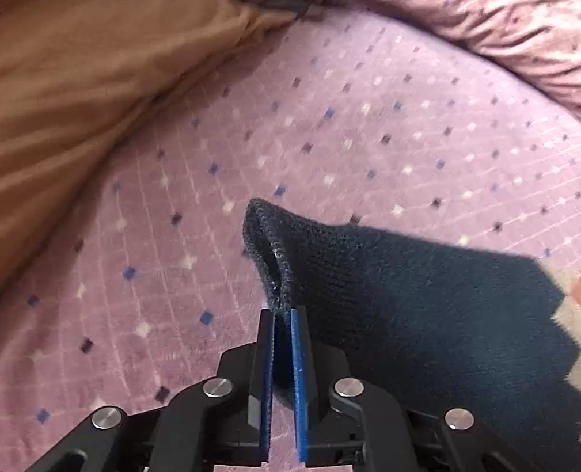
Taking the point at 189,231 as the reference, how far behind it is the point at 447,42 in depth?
The gap is 0.212 m.
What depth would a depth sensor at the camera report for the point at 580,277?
It's roughly 0.212 m from the lens.
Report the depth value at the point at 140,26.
Roughly 0.281 m.
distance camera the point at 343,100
I'd say 0.312 m.
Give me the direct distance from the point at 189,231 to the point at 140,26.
It's about 0.226 m.
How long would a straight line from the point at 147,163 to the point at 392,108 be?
0.223 m or so.
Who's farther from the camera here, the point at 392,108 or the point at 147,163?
The point at 392,108 is the more distant one.
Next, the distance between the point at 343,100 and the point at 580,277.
Around 0.260 m, point to point.
